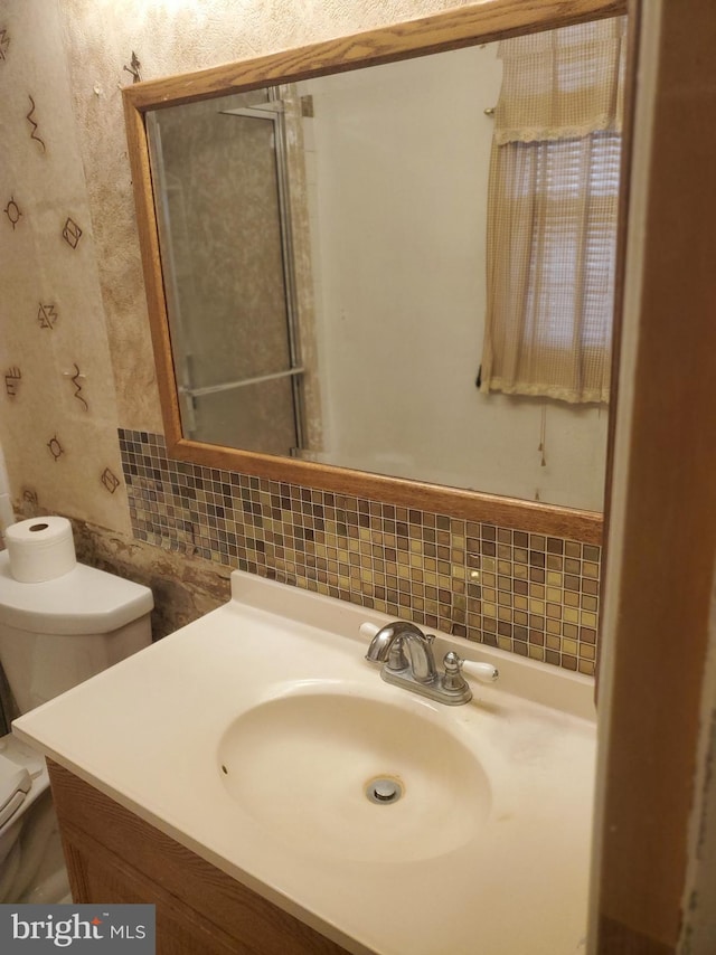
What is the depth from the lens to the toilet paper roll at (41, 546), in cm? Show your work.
Opposite edges: (5, 549), (75, 549)
Actual span across the view ≈ 14.8 cm
Span in the image = 75 - 5 = 70 px
Focal length ≈ 720 px
Distance = focal length × actual span / span in the image = 720 × 14.8 / 70 = 152.2 cm
